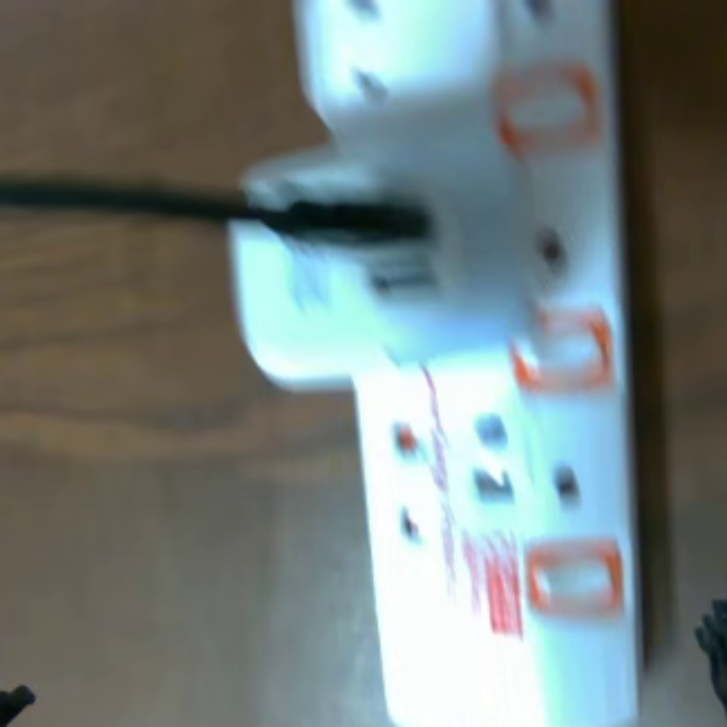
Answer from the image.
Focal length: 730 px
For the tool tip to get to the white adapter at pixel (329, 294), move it 0.0in to the right, 1.0in up and 3.3in forward.
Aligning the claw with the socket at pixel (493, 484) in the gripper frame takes 1.6in to the right and 0.9in down.
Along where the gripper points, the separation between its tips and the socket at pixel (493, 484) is 3.3in.
